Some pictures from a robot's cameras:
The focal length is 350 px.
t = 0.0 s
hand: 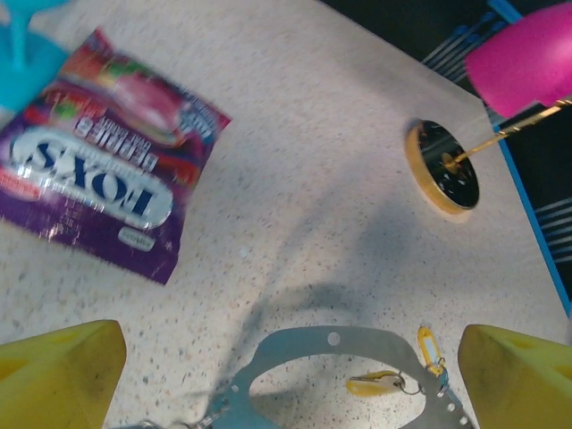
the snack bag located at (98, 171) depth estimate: 0.223 m
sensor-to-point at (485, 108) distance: 0.824 m
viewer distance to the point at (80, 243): 0.223 m
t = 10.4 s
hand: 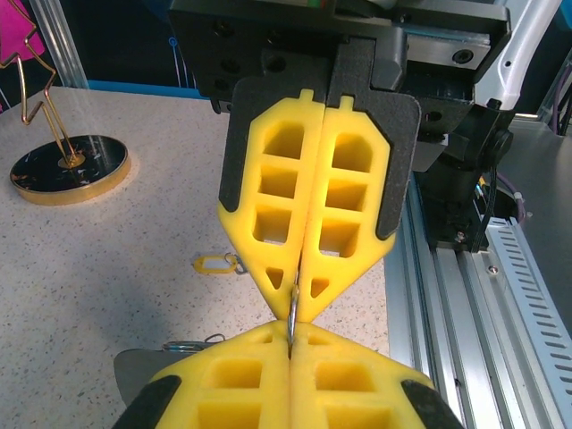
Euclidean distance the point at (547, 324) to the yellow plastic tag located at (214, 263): 0.345 m
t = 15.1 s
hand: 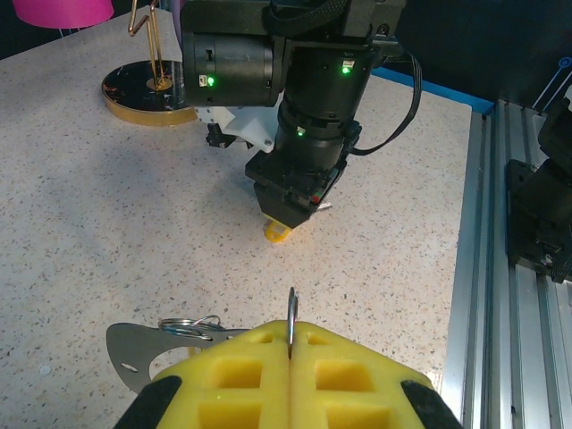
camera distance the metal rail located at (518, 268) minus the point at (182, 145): -0.070 m
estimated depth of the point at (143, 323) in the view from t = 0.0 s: 0.231 m
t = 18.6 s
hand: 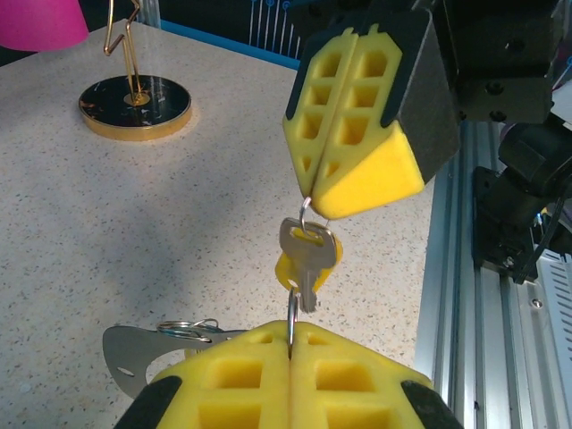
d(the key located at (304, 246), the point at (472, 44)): 0.098 m
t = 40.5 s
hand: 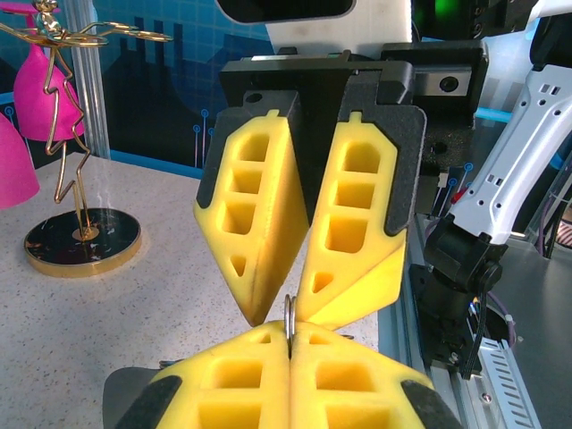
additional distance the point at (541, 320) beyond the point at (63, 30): 0.130 m
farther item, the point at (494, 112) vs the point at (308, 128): the point at (494, 112)
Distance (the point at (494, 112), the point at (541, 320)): 0.355 m
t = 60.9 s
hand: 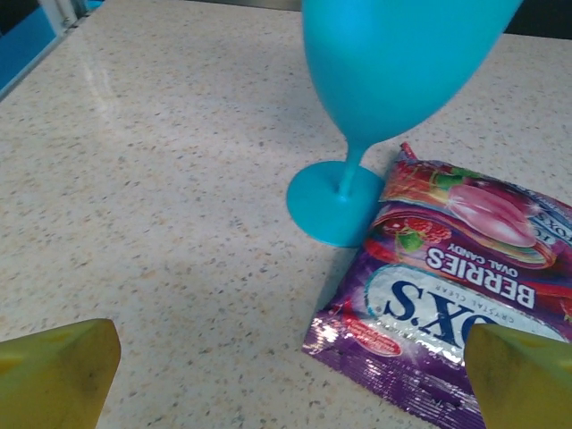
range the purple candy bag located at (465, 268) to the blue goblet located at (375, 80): 0.106 m
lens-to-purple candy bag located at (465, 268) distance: 0.174 m
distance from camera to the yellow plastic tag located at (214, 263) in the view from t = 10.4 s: 0.388 m
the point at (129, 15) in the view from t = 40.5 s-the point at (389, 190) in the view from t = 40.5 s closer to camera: the point at (389, 190) in the view from t = 40.5 s
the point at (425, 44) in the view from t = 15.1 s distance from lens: 0.645 m
